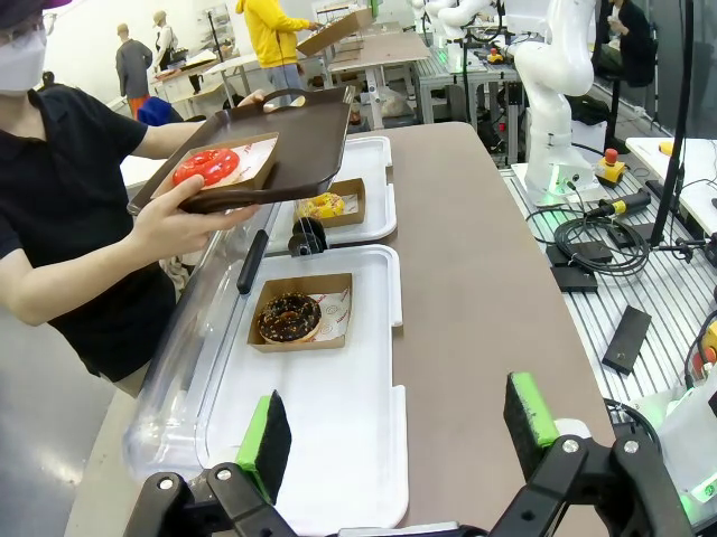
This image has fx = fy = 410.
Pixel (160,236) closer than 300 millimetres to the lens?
No

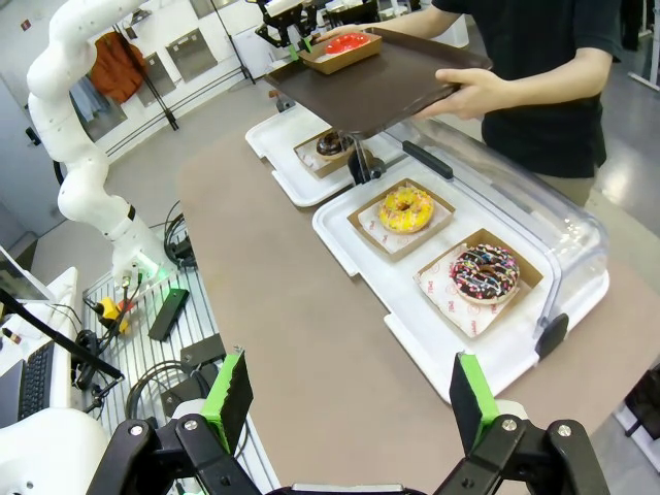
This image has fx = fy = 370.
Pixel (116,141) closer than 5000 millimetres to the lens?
Yes

